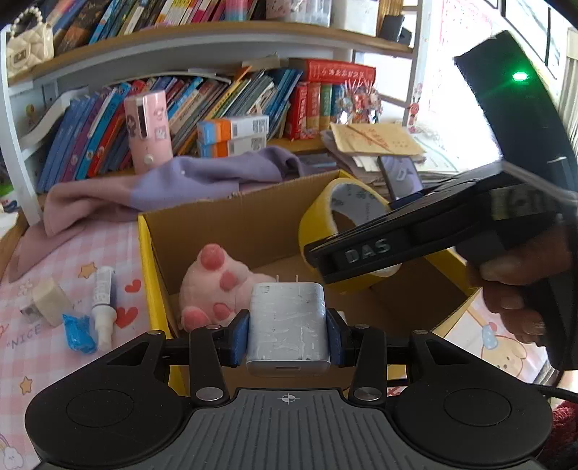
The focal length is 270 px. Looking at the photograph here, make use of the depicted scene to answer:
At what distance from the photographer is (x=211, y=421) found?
50 millimetres

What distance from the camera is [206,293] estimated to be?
231 mm

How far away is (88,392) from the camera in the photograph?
49mm

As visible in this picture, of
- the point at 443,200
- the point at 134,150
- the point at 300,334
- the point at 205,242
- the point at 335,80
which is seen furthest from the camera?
the point at 335,80

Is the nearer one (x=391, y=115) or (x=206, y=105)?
(x=206, y=105)

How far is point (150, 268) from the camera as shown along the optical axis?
185 millimetres

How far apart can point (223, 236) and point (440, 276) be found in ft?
0.75

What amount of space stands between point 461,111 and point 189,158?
1367mm

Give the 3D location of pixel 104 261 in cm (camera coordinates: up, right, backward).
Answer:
(-1.7, -28.4, -34.2)

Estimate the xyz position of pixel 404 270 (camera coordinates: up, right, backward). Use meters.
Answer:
(-0.022, 0.118, -0.264)

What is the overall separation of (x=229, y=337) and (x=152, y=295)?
0.298 ft

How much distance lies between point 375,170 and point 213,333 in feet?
1.42

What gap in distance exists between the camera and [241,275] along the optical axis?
0.24m

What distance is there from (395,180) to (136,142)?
47.8cm

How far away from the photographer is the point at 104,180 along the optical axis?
376 millimetres

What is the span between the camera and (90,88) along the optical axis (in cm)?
45.8

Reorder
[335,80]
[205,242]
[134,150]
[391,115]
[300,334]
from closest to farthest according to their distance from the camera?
[300,334], [205,242], [134,150], [335,80], [391,115]

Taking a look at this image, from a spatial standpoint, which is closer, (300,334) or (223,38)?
(300,334)

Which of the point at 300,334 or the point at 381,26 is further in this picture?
the point at 381,26

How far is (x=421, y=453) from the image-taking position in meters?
0.04

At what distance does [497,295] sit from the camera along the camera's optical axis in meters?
0.12

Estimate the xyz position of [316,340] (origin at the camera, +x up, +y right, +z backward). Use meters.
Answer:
(-0.041, 0.012, -0.119)

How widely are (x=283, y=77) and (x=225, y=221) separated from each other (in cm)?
45.7
